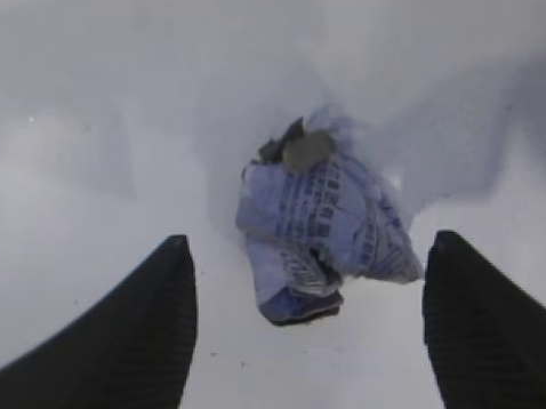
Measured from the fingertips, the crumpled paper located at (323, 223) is 7 mm away.
